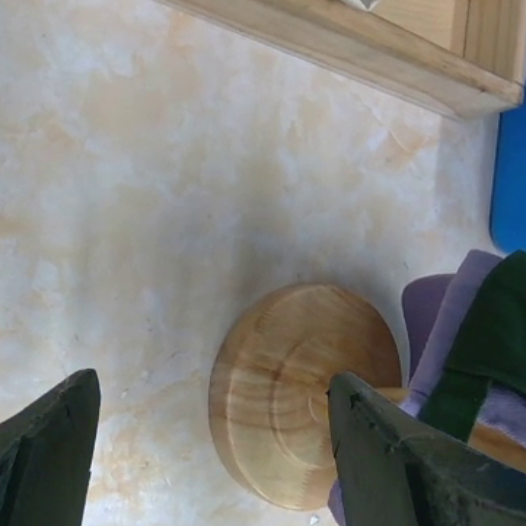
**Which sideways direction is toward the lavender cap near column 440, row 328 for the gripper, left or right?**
right

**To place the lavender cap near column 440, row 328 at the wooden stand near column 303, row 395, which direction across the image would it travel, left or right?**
left

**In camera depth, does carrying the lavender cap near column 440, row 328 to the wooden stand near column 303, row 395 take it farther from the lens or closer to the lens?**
farther

